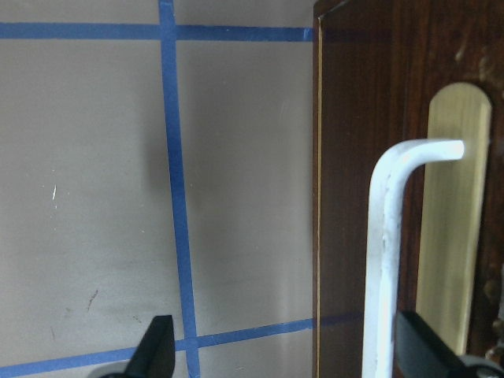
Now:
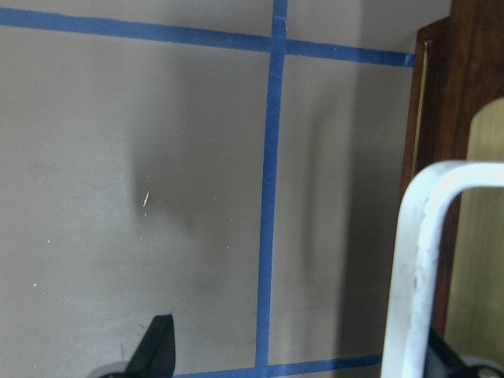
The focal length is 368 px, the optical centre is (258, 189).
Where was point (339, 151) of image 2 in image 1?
[244, 132]
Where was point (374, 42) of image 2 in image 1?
[268, 21]
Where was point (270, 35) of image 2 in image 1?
[158, 22]
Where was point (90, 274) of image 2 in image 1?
[10, 265]
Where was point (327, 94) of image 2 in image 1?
[225, 76]
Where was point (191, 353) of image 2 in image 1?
[122, 330]
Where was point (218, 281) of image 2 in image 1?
[138, 263]
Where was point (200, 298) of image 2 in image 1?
[122, 280]
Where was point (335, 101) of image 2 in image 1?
[234, 83]
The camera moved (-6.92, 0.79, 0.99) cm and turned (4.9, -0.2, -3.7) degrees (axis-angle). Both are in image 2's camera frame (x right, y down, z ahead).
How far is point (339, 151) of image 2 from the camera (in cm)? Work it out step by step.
Match in image 1: (244, 132)
Lens distortion: small
With the camera's turn undone = (244, 132) rotated by (-4.9, 0.2, 3.7) degrees = (248, 163)
Parallax in x = 248 − 339 = -91 px
Pixels from centre = 248 − 258 = -10 px
Depth = (focal length × move right − pixels from centre × move ahead) / parallax = (368 × (-6.92) − (-10) × 0.99) / (-91) = (-2546.56 − (-9.9)) / (-91) = -2536.66 / (-91) = 27.9 cm
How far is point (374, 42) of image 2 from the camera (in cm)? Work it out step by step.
Match in image 1: (268, 21)
Lens distortion: small
With the camera's turn undone = (268, 21) rotated by (-4.9, 0.2, 3.7) degrees = (278, 59)
Parallax in x = 278 − 374 = -96 px
Pixels from centre = 278 − 258 = 20 px
Depth = (focal length × move right − pixels from centre × move ahead) / parallax = (368 × (-6.92) − 20 × 0.99) / (-96) = (-2546.56 − 19.8) / (-96) = -2566.36 / (-96) = 26.7 cm
